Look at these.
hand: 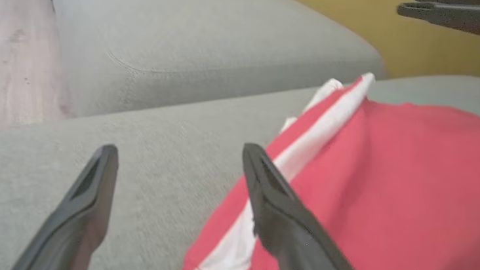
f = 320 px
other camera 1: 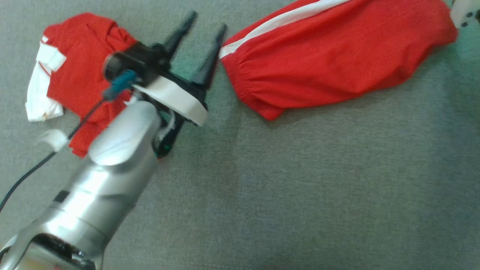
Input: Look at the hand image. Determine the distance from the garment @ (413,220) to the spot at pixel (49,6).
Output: 171.3 centimetres
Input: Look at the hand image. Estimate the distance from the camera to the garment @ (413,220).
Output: 18.8 centimetres
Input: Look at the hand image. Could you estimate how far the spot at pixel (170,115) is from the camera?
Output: 29.3 centimetres
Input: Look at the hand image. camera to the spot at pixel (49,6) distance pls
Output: 140.2 centimetres
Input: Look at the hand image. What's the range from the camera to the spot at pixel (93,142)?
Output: 23.0 centimetres
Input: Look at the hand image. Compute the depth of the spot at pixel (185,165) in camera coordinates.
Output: 22.5 centimetres
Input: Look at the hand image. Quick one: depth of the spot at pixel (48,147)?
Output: 21.8 centimetres
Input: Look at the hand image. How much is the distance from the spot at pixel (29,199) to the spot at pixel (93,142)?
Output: 7.0 centimetres
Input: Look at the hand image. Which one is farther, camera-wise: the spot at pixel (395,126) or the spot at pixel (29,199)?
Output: the spot at pixel (395,126)
